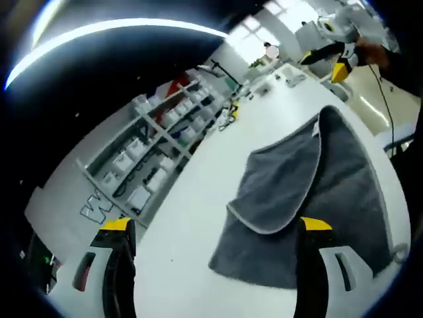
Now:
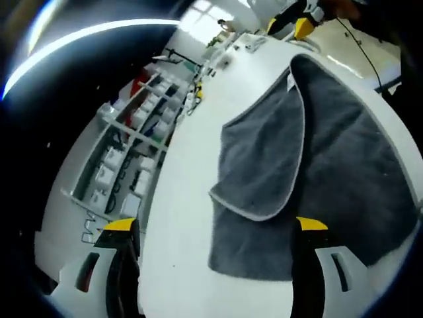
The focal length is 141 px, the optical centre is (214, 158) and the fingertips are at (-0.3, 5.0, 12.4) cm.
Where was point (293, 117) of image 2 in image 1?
[309, 160]
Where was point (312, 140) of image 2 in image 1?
[319, 181]
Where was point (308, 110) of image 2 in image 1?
[323, 157]
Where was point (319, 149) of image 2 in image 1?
[322, 189]
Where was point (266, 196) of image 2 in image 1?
[272, 216]
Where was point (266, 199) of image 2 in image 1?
[272, 219]
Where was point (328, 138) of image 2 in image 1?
[331, 182]
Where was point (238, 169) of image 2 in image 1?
[255, 192]
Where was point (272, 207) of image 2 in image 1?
[275, 225]
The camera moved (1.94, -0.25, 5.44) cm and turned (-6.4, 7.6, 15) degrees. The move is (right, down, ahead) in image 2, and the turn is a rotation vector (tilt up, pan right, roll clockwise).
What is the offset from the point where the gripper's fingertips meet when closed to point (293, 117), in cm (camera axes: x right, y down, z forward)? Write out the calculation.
Same point in image 1: (309, 160)
Lens distortion: too large to triangulate
Depth by eye ≈ 19.5 cm
Right of the camera ≈ 12.7 cm
Down from the camera ≈ -6.6 cm
From the fingertips = (right, down, depth) − fingertips = (12.7, -6.6, 19.5) − (-0.3, 5.0, 12.4) = (13.0, -11.6, 7.1) cm
Would the fingertips close on that exact spot? no
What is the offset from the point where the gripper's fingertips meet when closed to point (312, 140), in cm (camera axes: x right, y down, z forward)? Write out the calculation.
Same point in image 1: (319, 181)
Lens distortion: too large to triangulate
Depth by eye ≈ 15.6 cm
Right of the camera ≈ 13.4 cm
Down from the camera ≈ -2.4 cm
From the fingertips = (right, down, depth) − fingertips = (13.4, -2.4, 15.6) − (-0.3, 5.0, 12.4) = (13.7, -7.4, 3.2) cm
Would the fingertips close on that exact spot? no
